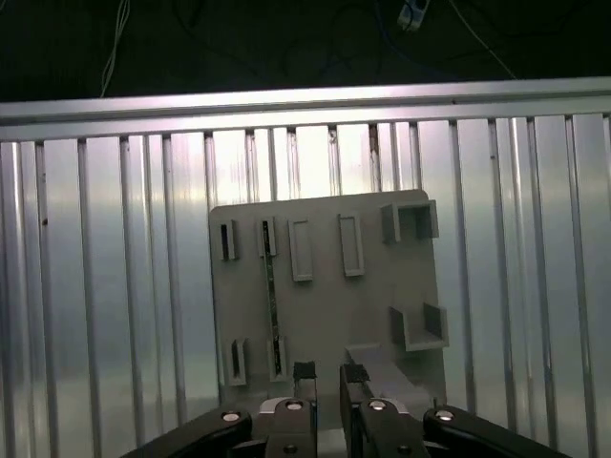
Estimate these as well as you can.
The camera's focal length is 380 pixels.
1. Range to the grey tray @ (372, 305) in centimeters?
35.3 cm.
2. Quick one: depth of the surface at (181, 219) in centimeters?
35.8 cm.
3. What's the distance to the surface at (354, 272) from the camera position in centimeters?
34.3 cm.
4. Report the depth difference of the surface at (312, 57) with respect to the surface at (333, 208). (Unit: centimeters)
82.0 cm.
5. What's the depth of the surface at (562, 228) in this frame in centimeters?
37.1 cm.
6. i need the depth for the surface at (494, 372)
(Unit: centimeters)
36.4 cm.
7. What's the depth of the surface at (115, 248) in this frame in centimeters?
35.5 cm.
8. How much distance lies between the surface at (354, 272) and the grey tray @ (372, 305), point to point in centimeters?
3.9 cm.
